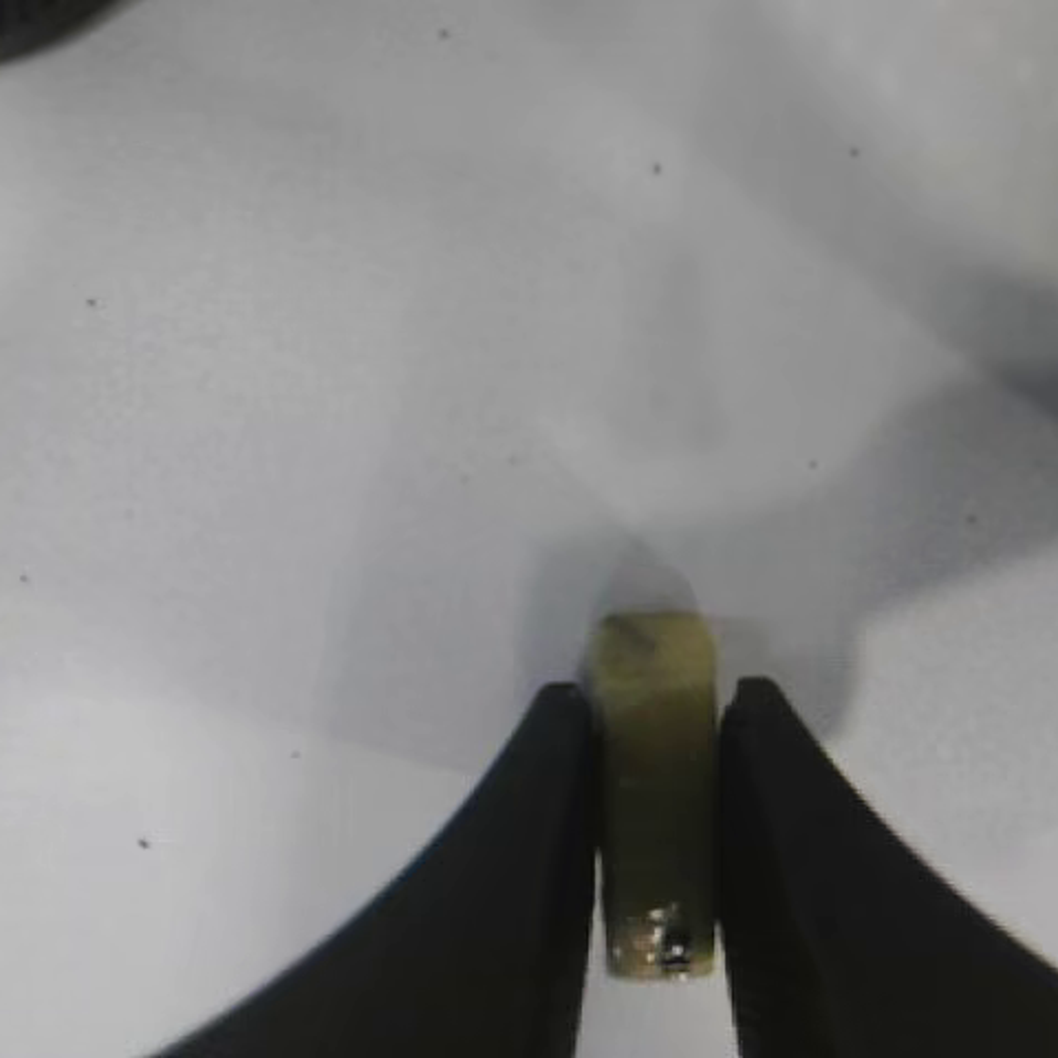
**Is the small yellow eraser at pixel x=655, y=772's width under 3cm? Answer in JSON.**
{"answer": true}

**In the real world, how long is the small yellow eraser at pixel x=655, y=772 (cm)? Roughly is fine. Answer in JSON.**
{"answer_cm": 4}

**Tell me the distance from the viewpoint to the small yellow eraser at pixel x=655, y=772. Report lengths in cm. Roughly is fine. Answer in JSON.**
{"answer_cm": 11}

